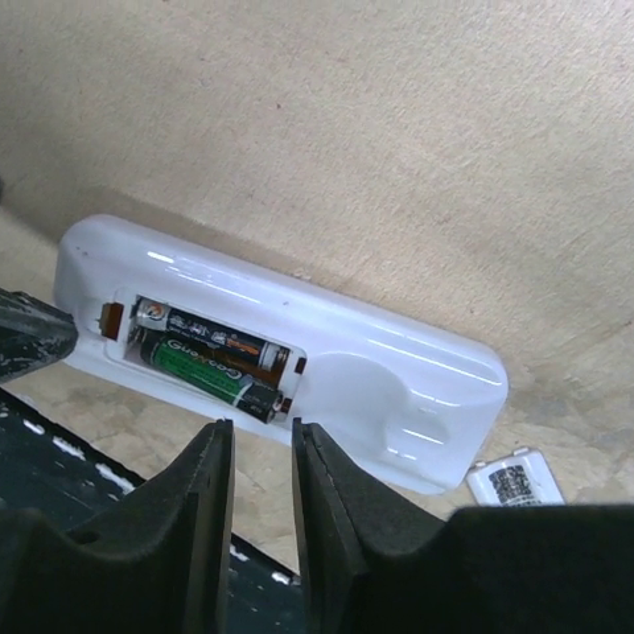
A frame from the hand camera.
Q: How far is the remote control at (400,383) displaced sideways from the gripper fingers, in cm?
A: right by 3.7 cm
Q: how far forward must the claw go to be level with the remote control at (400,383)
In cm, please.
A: 1.2 cm
